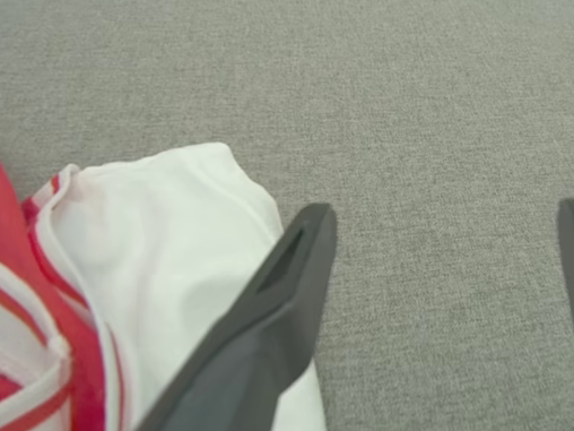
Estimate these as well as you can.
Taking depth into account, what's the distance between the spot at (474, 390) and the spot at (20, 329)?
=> 12.2 centimetres.
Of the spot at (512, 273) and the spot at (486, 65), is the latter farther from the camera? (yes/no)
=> Yes.
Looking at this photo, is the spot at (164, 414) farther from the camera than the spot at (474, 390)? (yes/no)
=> No.
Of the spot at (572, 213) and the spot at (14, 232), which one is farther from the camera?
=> The spot at (14, 232).
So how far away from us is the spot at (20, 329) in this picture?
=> 15.0 centimetres.
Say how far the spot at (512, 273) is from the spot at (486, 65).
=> 14.1 centimetres.
